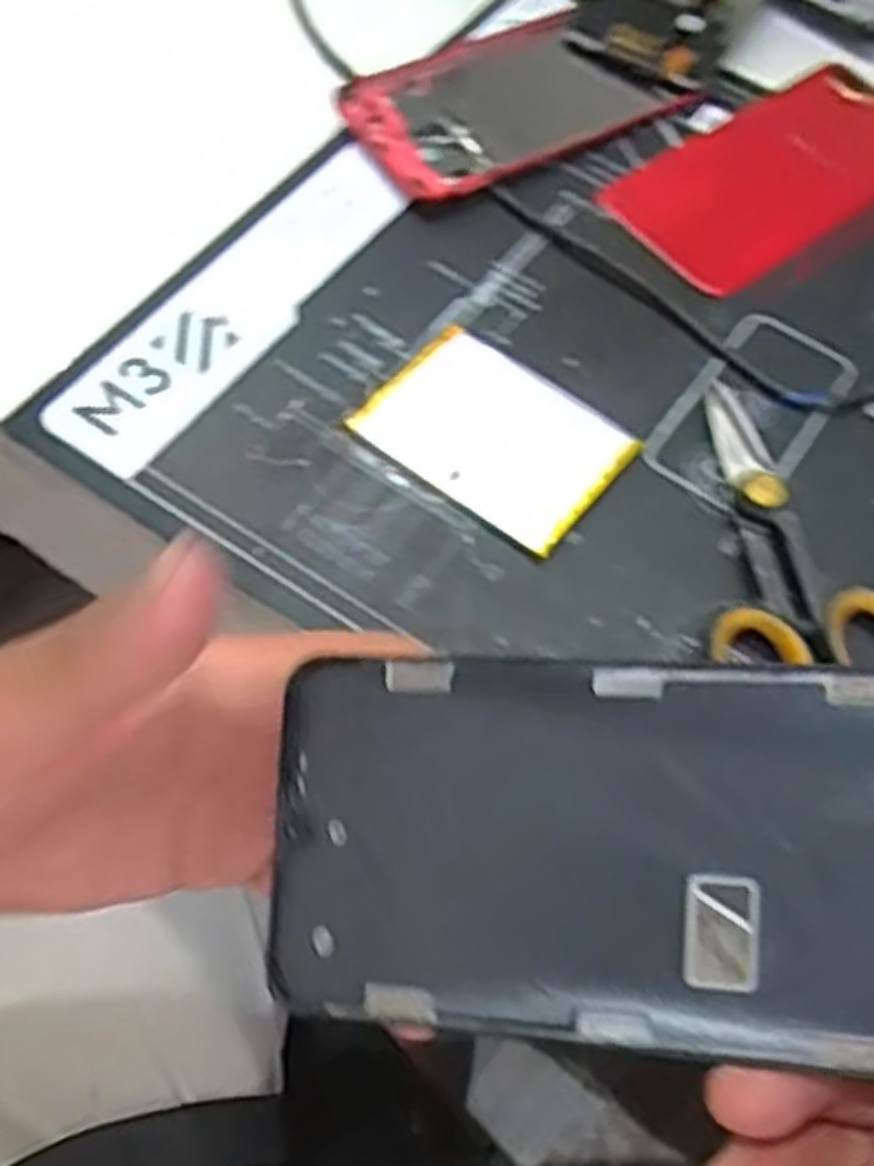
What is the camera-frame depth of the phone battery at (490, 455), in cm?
40.4
